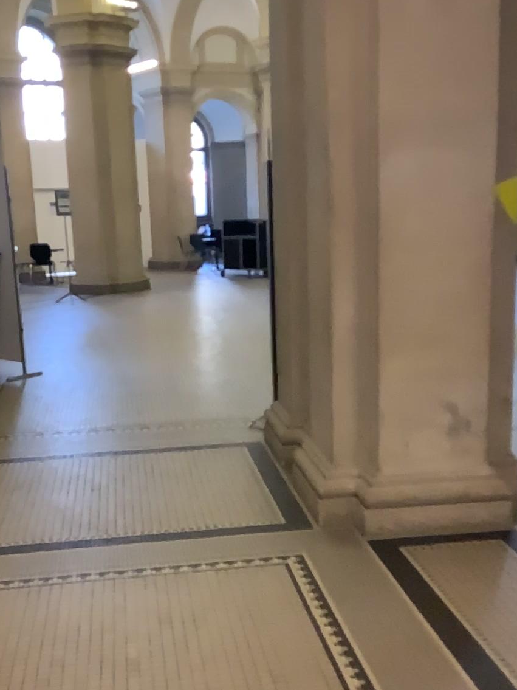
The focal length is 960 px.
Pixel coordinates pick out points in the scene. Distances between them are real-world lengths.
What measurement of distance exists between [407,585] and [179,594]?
926mm

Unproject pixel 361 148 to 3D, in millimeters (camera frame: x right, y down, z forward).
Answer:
(455, -864, 4320)

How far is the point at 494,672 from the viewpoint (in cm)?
312

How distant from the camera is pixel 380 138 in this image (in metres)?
4.24

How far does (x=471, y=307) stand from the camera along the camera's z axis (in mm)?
4410

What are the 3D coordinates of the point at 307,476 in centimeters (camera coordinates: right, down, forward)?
(25, 67, 486)

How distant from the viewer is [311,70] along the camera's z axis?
448 cm

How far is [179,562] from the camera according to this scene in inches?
164

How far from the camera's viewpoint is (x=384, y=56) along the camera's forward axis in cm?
419

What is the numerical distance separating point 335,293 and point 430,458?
90cm

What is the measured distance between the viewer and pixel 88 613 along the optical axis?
3664mm

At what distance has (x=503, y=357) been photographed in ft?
14.9

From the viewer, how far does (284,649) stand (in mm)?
3326

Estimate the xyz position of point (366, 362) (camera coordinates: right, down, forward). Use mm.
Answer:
(495, 81, 4430)
